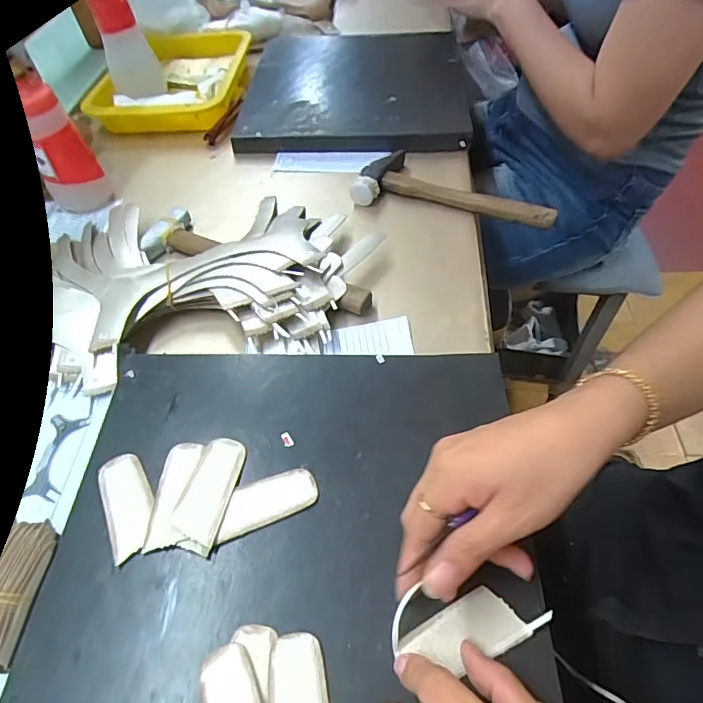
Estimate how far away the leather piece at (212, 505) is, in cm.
32.5
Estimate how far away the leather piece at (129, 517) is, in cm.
32.5
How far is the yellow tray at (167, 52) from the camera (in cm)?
71.9
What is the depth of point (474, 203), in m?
0.532
